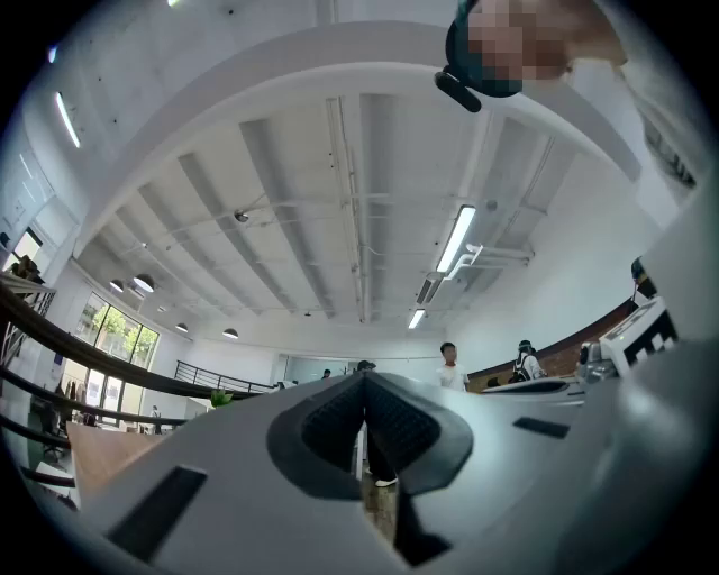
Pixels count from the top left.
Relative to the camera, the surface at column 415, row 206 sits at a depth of 2.31 meters.
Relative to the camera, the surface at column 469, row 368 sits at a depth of 4.05 meters.
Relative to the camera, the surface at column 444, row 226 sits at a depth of 2.53 meters.
